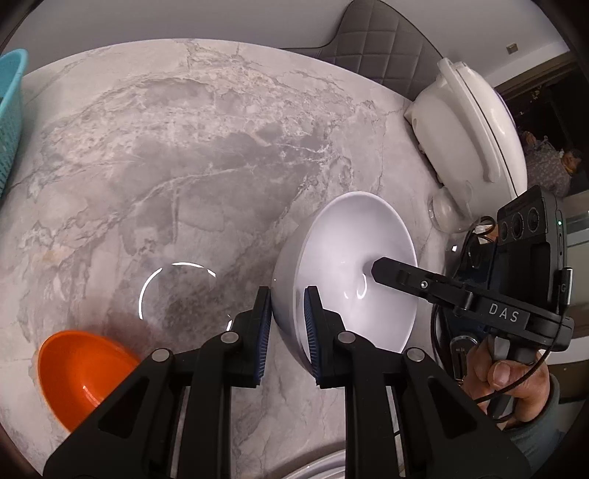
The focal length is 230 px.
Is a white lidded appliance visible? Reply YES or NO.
YES
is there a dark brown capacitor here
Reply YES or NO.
NO
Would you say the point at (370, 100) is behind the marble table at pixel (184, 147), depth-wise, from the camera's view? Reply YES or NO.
YES
